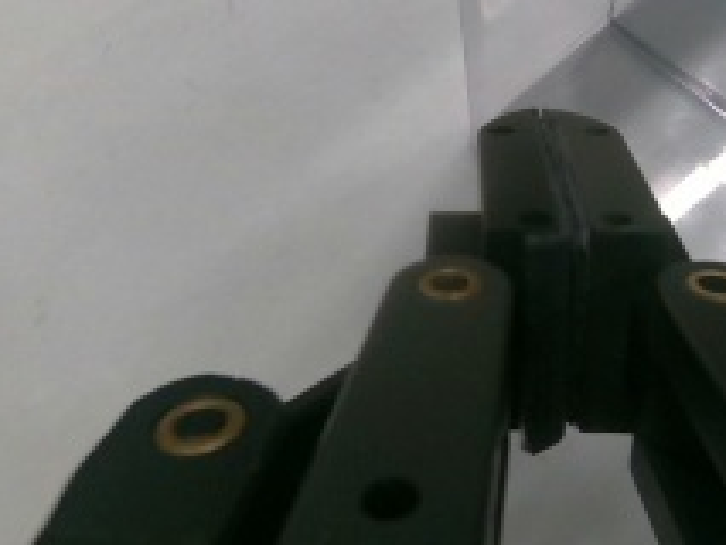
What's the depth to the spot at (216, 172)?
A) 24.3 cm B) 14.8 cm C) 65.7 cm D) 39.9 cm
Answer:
B) 14.8 cm
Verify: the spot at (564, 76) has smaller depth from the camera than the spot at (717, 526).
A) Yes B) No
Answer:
B) No
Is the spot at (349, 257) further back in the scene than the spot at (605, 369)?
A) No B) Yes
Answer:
B) Yes
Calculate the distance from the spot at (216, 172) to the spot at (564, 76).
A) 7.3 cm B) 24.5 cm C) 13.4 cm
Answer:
A) 7.3 cm
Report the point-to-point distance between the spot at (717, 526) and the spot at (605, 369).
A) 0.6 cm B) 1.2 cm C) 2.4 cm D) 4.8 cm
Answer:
C) 2.4 cm
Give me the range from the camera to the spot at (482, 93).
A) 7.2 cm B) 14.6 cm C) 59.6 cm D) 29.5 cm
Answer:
B) 14.6 cm
